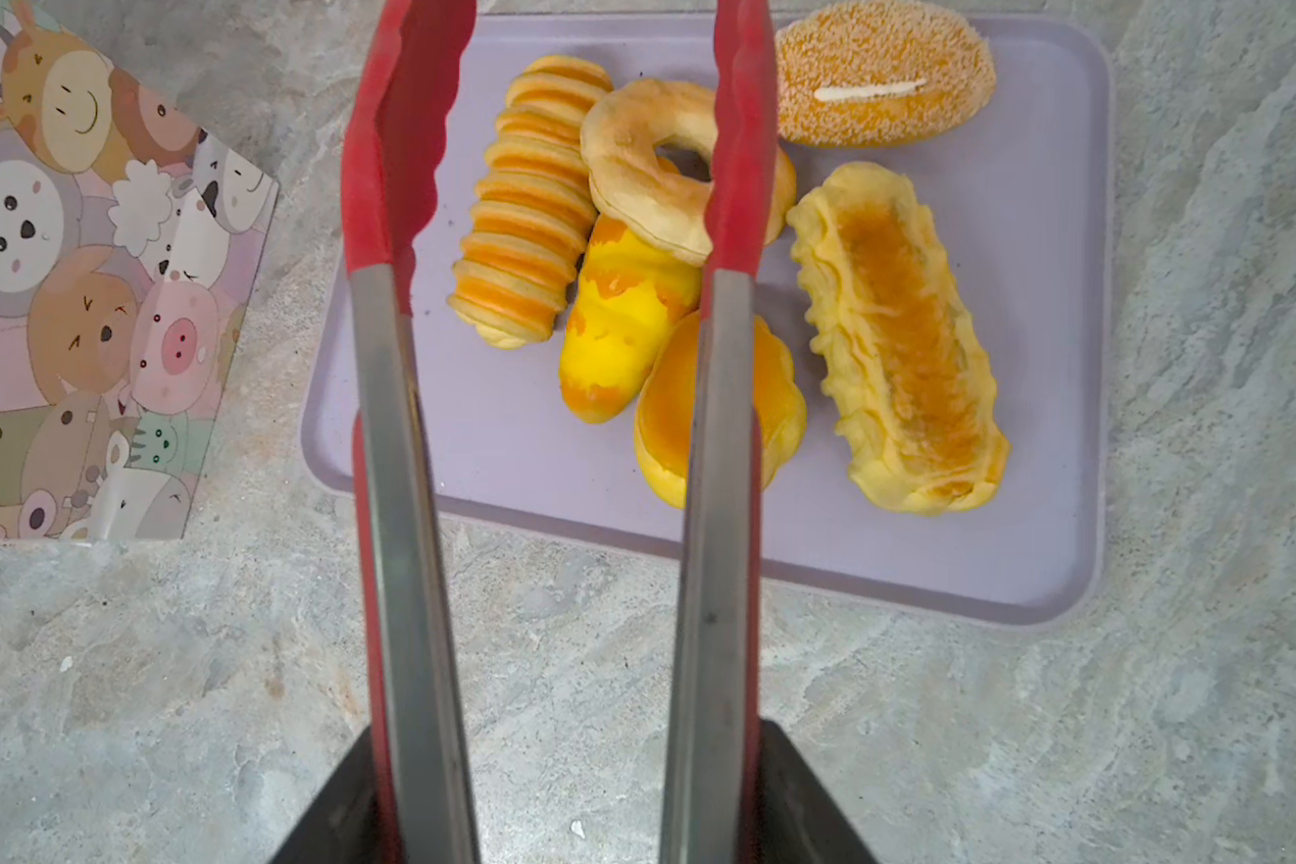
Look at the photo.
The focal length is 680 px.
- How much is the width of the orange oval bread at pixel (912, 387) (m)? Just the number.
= 0.063
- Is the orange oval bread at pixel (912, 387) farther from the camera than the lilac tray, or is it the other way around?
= lilac tray
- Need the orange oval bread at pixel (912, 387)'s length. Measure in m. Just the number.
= 0.143
